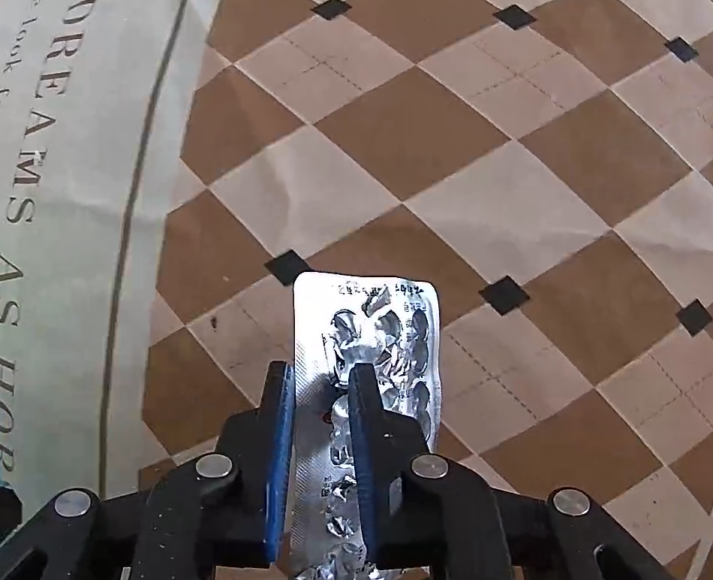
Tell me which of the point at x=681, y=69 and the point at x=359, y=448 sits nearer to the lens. The point at x=359, y=448, I think.
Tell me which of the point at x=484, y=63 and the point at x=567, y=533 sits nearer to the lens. The point at x=567, y=533, I think.
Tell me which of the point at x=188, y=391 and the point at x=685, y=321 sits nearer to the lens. The point at x=685, y=321, I think.
